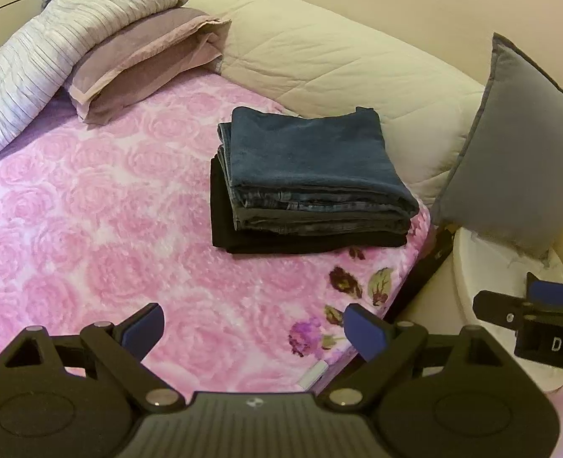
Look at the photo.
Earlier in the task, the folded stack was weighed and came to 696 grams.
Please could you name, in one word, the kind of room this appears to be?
Bedroom
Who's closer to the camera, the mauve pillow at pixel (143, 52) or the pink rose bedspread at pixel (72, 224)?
The pink rose bedspread
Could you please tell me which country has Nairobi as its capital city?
Nairobi is the capital city of Kenya.
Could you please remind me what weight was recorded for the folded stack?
The recorded weight of the folded stack was 696 grams.
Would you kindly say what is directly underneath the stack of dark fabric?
The stack of dark fabric is on a pink floral bedspread.
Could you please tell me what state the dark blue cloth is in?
Neatly folded
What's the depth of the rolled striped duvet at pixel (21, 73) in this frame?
51.1 centimetres
